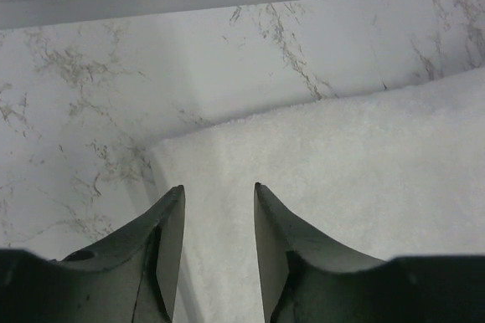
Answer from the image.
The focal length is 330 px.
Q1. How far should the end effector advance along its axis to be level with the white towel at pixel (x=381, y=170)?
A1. 9.0 centimetres

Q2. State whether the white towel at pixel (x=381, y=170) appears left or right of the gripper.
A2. right

